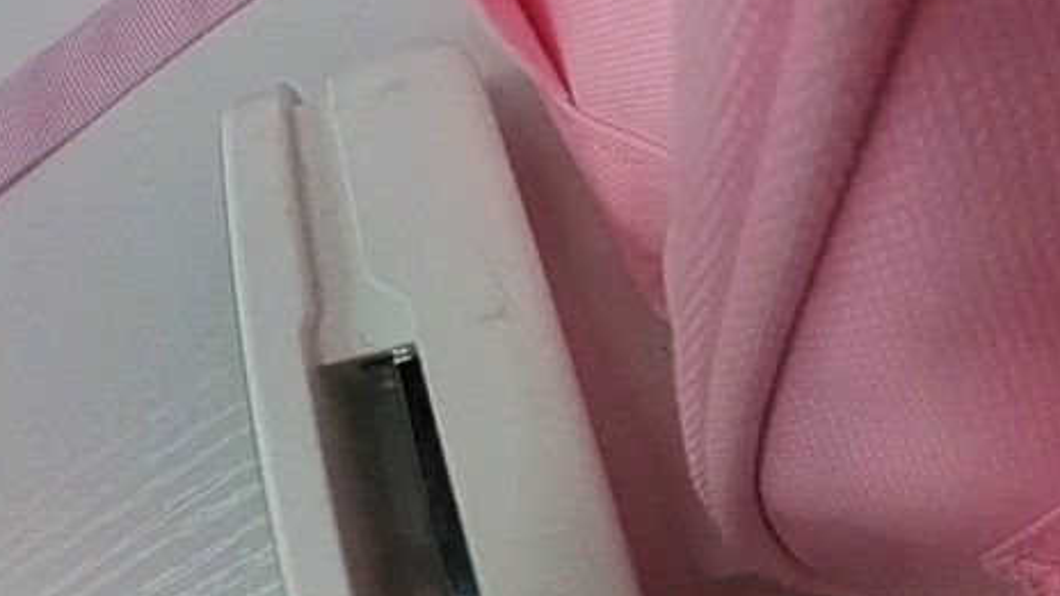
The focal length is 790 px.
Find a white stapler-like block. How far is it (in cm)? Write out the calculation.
Position in the image: (458, 546)
Endpoints: (269, 506), (585, 412)
Size in the image = √((585 - 269)² + (506 - 412)²) = 330 px
Real size ≈ 3.6 cm
Distance = focal length × real size / size in the image = 790 × 3.6 / 330 = 8.6 cm
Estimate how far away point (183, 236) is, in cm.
13.0
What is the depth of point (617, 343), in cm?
11.5
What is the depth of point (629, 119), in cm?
9.1
